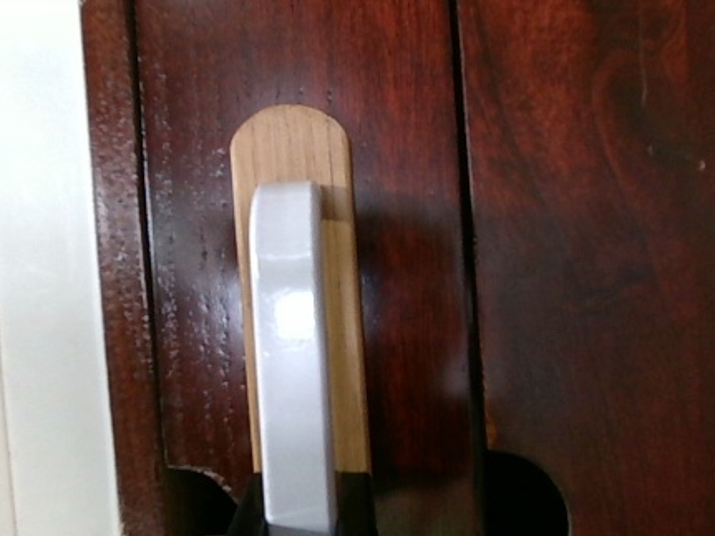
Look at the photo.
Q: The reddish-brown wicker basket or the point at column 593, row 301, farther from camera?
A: No reddish-brown wicker basket in view.
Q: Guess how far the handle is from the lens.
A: About 13.4 centimeters.
